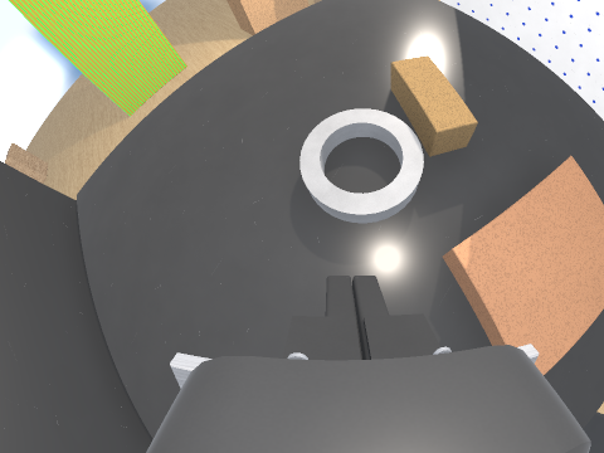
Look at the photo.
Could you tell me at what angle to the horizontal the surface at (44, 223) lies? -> Approximately 90 deg.
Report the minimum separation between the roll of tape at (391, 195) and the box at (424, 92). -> Approximately 1 cm.
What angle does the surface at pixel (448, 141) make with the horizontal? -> Approximately 90 deg.
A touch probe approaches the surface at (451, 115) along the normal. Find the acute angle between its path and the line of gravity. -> Approximately 0 deg.
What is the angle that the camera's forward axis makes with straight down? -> Approximately 22 deg.
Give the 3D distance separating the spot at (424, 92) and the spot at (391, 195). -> Approximately 11 cm.
